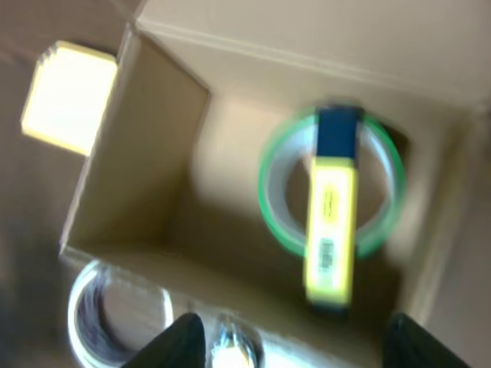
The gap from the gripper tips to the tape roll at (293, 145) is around 15.7 cm.
